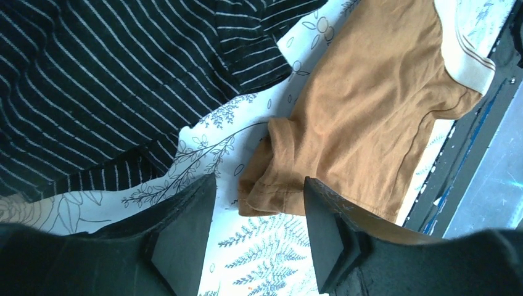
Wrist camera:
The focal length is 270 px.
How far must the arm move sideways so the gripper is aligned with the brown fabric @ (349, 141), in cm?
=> right: 6.2 cm
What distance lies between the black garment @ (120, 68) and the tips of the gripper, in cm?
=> around 8.8 cm
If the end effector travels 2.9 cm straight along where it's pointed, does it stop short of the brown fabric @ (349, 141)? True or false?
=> true
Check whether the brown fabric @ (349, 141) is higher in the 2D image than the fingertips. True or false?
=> true
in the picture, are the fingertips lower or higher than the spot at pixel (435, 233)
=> higher
